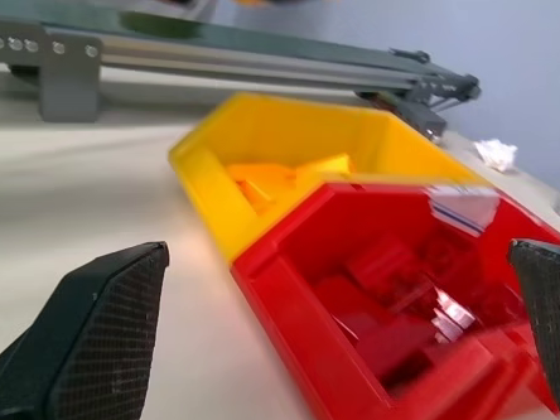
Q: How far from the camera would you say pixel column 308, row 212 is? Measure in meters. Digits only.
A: 0.239
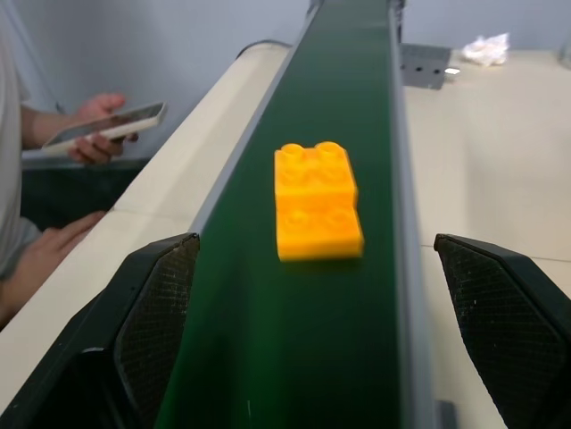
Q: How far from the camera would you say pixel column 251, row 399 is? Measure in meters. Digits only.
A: 0.096
